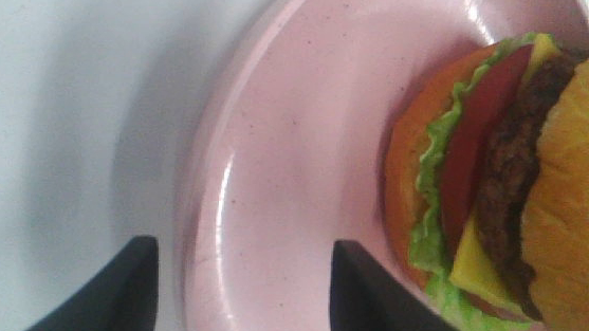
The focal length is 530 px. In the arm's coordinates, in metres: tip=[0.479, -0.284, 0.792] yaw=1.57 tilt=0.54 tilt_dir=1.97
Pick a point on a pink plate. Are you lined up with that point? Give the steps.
Pink plate: at (272, 221)
Spot straight below the gripper: (199, 239)
Error right in the image ≈ 0.025 m
Error up in the image ≈ 0.000 m
Image right, in the arm's axes = (cos(yaw), sin(yaw)) = (cos(1.57), sin(1.57)) = (0.001, 1.000)
Image up, in the arm's axes = (-sin(yaw), cos(yaw)) = (-1.000, 0.001)
Move = error right × image right + error up × image up = 0.025 × (0.001, 1.000) + 0.000 × (-1.000, 0.001) = (0.000, 0.025) m
Goal = tip + move = (0.479, -0.284) + (0.000, 0.025) = (0.479, -0.259) m
Length of the move = √(0.000² + 0.025²) = 0.025 m
Lined up (within 0.02 m)? 0.025 ≥ 0.02, so no
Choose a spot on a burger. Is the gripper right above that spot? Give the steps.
Burger: at (504, 191)
Spot straight below the gripper: (199, 239)
Error right in the image ≈ 0.082 m
Error up in the image ≈ 0.011 m
Image right, in the arm's axes = (cos(yaw), sin(yaw)) = (cos(1.57), sin(1.57)) = (0.001, 1.000)
Image up, in the arm's axes = (-sin(yaw), cos(yaw)) = (-1.000, 0.001)
Move = error right × image right + error up × image up = 0.082 × (0.001, 1.000) + 0.011 × (-1.000, 0.001) = (-0.011, 0.082) m
Goal = tip + move = (0.479, -0.284) + (-0.011, 0.082) = (0.468, -0.202) m
Length of the move = √((-0.011)² + 0.082²) = 0.083 m
Lined up (within 0.02 m)? 0.083 ≥ 0.02, so no
